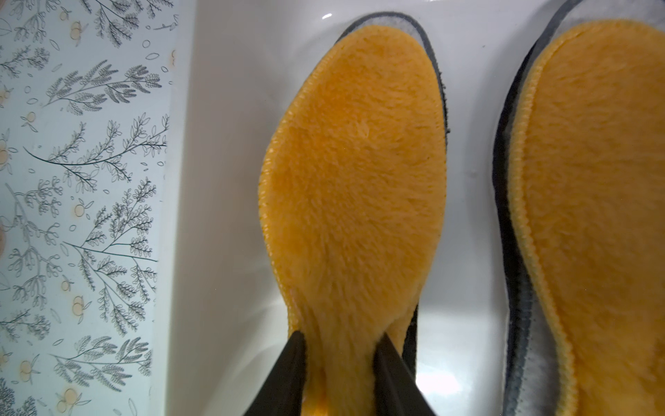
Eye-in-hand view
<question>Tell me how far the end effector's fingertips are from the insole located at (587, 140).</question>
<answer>I estimate 129 millimeters.</answer>
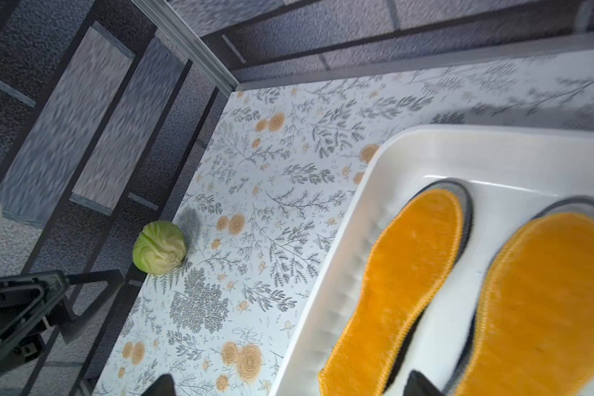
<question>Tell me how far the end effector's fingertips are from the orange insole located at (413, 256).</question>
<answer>I estimate 236 millimeters.</answer>
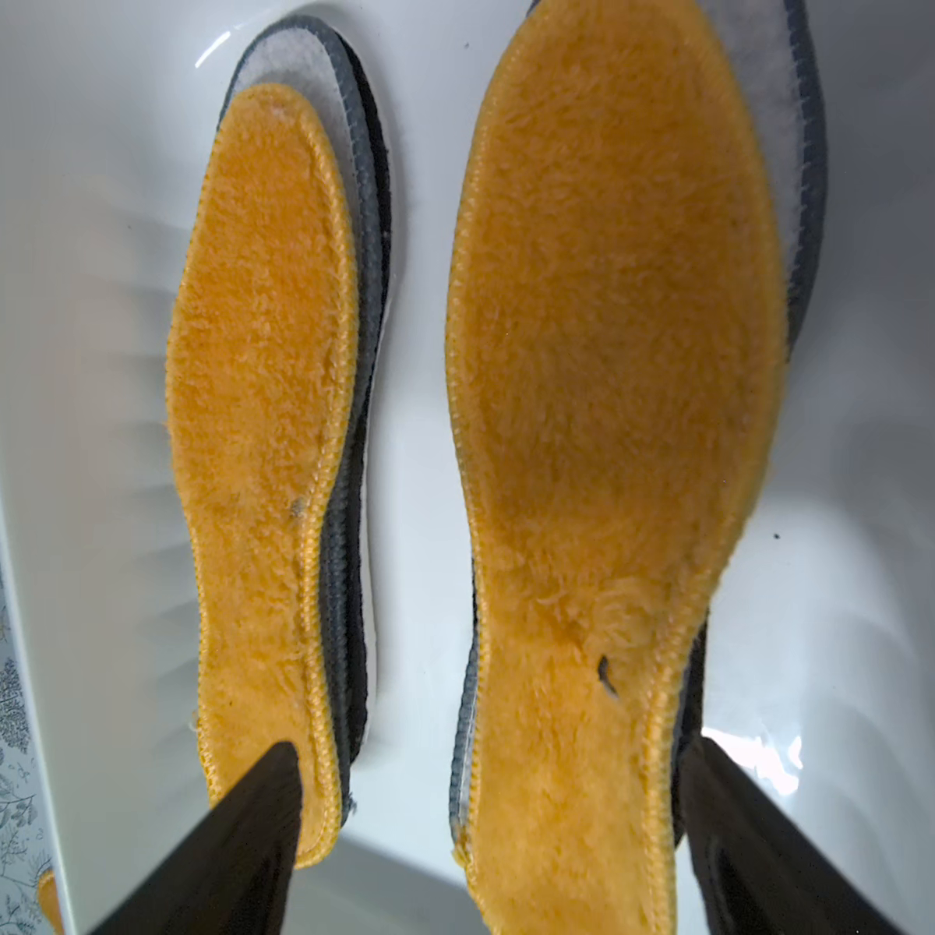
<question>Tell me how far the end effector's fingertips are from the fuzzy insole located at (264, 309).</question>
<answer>I estimate 134 millimeters.</answer>
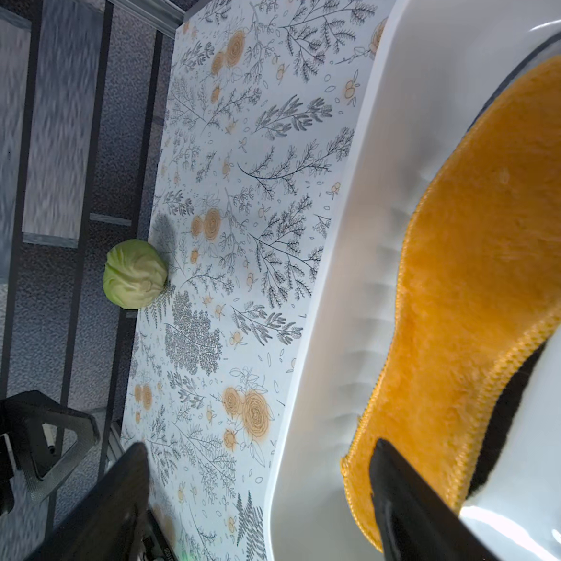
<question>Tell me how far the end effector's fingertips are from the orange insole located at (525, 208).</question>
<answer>I estimate 150 millimeters.</answer>
